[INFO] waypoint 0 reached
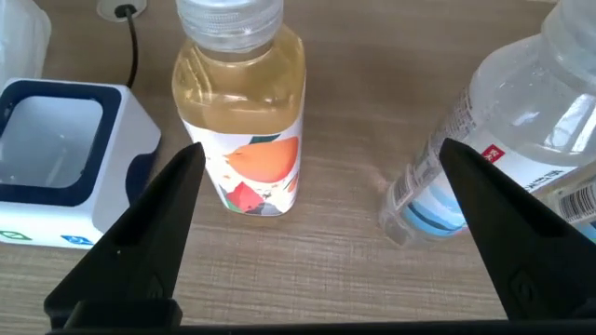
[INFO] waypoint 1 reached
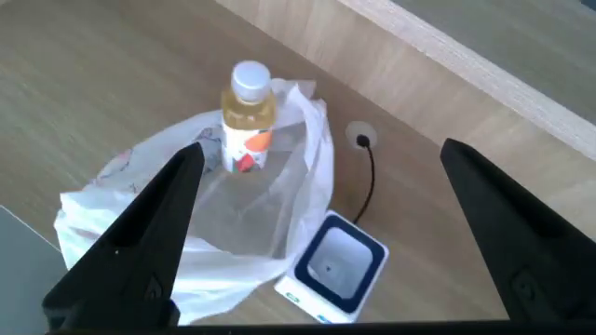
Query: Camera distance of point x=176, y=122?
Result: Approximately 0.422 m.
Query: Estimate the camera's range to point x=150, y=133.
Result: Approximately 0.406 m.
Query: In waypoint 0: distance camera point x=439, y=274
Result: Approximately 0.240 m.
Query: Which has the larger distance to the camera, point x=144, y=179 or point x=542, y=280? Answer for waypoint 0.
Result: Point x=144, y=179.
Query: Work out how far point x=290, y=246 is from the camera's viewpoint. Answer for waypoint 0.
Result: Approximately 0.249 m.
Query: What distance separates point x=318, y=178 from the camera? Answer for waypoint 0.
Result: Approximately 0.280 m.
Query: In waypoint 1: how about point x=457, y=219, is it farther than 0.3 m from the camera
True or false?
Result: True.
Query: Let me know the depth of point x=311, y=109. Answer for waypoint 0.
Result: Approximately 0.313 m.
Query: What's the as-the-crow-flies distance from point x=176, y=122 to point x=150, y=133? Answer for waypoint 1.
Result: Approximately 0.037 m.
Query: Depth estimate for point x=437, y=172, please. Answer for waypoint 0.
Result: Approximately 0.167 m.
